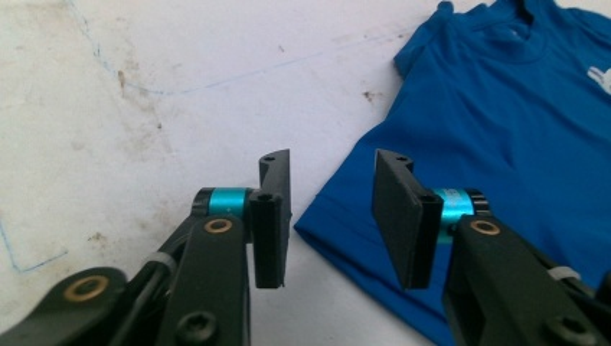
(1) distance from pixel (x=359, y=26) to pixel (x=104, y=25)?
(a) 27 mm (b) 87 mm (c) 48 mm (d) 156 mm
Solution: d
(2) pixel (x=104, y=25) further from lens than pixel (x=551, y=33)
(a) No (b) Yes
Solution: a
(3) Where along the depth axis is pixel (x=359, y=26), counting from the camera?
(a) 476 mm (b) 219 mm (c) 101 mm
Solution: b
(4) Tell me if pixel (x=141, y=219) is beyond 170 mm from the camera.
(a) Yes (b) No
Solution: b
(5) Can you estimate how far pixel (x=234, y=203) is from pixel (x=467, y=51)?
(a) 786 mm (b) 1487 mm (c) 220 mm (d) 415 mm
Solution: c
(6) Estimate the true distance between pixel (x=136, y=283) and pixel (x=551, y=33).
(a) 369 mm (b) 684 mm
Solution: a
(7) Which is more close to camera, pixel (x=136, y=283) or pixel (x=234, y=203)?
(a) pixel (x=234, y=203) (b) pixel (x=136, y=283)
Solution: b
